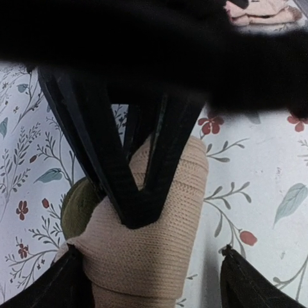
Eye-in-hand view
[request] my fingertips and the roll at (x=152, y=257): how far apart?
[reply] 1.4 centimetres in a straight line.
